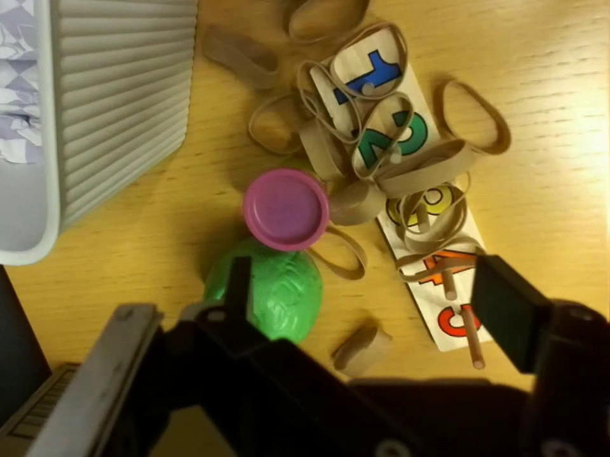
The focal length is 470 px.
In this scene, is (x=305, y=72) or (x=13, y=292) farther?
(x=13, y=292)

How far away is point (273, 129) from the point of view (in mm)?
311

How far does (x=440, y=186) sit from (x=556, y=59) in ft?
0.308

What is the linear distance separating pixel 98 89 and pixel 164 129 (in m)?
0.085

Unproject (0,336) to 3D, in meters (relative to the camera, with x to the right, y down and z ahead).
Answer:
(-0.278, 0.099, 0.414)

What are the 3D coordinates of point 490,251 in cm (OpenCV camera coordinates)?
(12.5, 1.6, 32.1)

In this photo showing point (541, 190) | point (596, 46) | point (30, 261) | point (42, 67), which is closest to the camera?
point (42, 67)

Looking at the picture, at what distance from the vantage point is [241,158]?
1.057 ft

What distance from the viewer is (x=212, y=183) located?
33.3 cm

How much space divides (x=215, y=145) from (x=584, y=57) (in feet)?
0.746

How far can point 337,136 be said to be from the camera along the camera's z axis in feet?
0.957

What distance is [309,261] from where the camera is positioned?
31.1cm

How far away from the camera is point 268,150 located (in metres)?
0.317

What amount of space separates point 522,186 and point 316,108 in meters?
0.139

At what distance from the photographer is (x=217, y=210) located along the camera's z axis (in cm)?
34.0

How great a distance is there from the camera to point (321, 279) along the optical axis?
12.58 inches

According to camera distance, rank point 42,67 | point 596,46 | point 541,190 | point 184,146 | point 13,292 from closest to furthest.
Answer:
1. point 42,67
2. point 596,46
3. point 541,190
4. point 184,146
5. point 13,292

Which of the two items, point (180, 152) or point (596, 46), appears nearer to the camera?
point (596, 46)

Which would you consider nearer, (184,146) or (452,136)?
(452,136)

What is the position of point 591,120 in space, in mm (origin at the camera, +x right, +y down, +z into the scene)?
(167, -63, 281)

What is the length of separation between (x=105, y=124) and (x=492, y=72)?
0.217 meters

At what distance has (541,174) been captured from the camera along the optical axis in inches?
11.68

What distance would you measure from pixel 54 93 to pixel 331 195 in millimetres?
187
